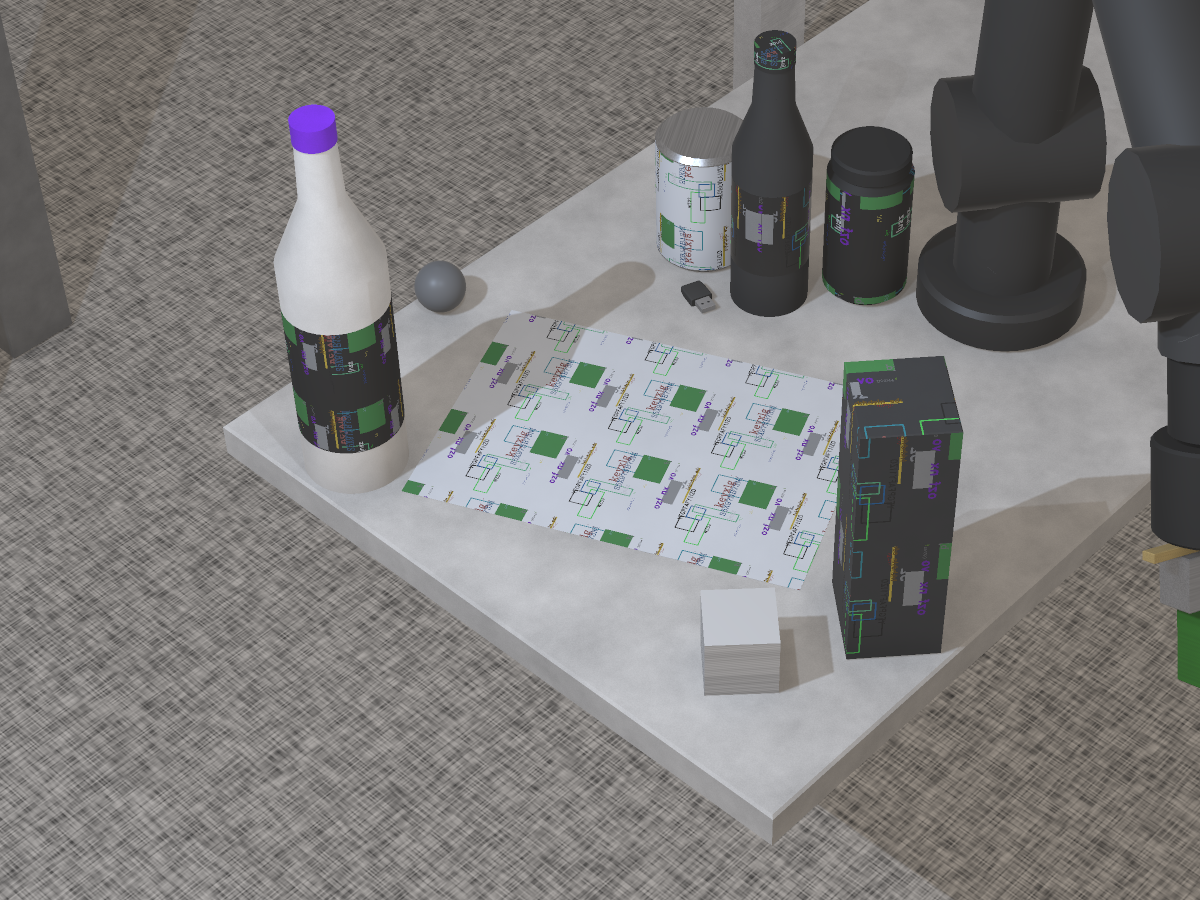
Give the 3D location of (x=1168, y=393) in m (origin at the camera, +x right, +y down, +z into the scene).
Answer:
(0.322, -0.032, 1.391)

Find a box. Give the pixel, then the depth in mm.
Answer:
[895,505], 1529 mm

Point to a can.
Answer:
(695,188)

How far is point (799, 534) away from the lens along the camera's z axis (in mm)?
1711

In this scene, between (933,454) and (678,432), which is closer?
(933,454)

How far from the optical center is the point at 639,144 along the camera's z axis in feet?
11.110

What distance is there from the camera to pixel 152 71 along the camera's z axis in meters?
3.545

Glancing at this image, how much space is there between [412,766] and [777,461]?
959 millimetres

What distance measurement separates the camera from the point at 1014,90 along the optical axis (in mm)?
1699

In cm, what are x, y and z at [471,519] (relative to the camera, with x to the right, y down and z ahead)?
(-9.1, 4.9, 173.1)

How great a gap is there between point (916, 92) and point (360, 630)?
0.991 meters

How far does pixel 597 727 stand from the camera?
2637mm

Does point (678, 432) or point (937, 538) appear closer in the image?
point (937, 538)

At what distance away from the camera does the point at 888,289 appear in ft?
6.147

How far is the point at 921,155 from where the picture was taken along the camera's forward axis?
2022 mm

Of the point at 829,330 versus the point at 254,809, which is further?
the point at 254,809

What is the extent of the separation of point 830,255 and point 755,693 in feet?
1.341

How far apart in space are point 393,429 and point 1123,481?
1.700 ft

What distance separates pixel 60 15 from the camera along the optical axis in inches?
143.96
